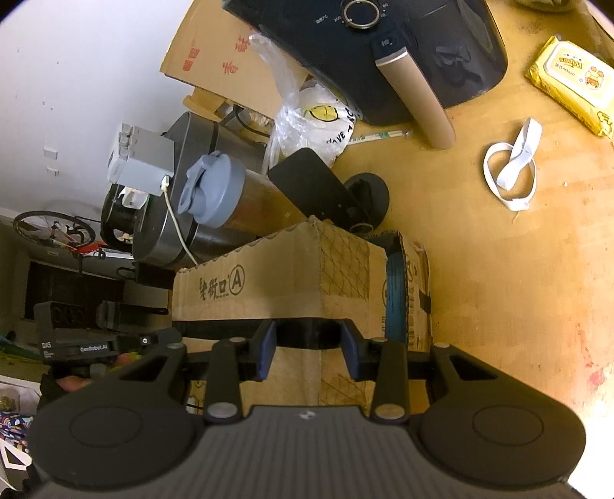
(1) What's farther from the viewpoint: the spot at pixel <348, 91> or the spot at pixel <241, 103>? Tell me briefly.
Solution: The spot at pixel <241, 103>, by depth.
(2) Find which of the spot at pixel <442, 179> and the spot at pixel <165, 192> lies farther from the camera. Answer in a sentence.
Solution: It's the spot at pixel <165, 192>.
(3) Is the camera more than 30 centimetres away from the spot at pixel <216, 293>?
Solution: No
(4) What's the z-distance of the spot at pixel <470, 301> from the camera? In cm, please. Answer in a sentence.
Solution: It's roughly 25 centimetres from the lens.
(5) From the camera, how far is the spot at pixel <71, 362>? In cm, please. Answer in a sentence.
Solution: The spot at pixel <71, 362> sits about 22 centimetres away.
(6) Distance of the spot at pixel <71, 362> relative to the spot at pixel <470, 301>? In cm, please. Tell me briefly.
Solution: Estimated: 43 centimetres.
